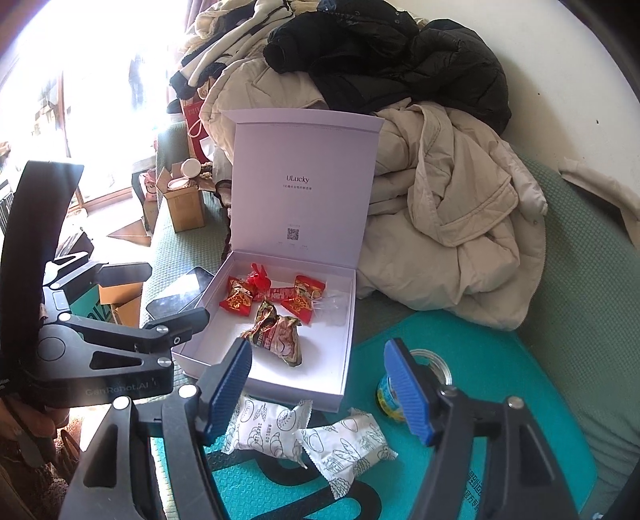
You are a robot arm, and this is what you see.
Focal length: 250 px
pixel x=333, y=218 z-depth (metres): 0.372
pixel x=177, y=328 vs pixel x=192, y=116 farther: pixel x=192, y=116
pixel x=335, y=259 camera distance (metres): 0.404
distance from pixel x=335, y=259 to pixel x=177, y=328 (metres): 0.304
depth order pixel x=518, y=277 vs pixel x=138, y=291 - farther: pixel x=138, y=291
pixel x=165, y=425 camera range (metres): 0.056
